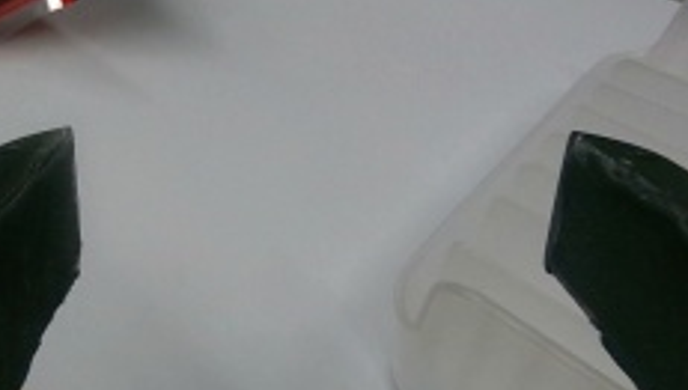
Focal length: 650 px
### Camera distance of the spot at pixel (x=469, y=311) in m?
0.186

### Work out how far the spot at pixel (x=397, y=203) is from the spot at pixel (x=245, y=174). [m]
0.078

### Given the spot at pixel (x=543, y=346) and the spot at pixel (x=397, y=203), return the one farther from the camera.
spot at pixel (x=397, y=203)

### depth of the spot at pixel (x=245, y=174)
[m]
0.331

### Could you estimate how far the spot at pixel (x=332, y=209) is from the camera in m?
0.321

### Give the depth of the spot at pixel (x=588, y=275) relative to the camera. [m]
0.100

